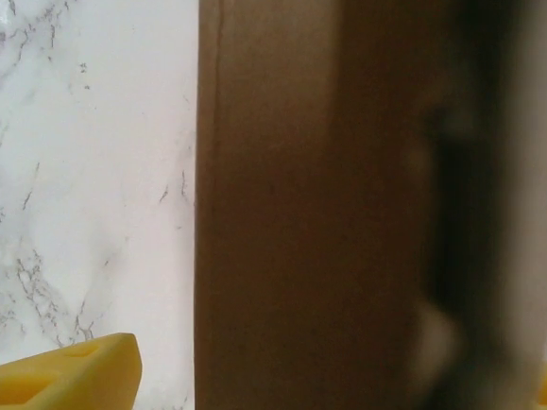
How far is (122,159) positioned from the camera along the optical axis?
0.21m

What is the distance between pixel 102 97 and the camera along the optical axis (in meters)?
0.20

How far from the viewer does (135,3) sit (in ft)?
0.64

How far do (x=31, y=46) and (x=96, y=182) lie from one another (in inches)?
2.80

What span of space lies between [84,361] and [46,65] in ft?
0.53

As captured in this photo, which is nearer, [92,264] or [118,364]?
[118,364]

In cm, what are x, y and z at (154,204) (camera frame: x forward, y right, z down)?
(22.8, -7.2, 0.0)

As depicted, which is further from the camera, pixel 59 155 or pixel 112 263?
pixel 112 263

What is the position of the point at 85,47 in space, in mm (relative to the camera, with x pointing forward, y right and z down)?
(188, -94, -79)

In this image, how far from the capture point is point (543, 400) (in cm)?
7.1

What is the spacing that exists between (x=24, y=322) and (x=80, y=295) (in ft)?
0.10

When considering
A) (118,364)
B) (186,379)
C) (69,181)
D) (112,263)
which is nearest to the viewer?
(118,364)

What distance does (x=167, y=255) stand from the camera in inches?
9.49

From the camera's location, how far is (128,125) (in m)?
0.21

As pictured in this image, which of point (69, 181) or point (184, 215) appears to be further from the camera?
point (184, 215)

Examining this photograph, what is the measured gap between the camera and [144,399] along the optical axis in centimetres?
26.0

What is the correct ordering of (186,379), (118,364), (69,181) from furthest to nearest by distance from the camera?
(186,379)
(69,181)
(118,364)

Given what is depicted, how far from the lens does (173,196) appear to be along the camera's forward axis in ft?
0.76

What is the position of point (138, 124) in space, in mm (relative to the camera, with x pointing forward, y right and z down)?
(211, -76, -45)

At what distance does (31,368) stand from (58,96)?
0.16 meters

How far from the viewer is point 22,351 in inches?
8.23

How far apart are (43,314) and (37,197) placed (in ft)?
0.22

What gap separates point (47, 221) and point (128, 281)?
59 mm
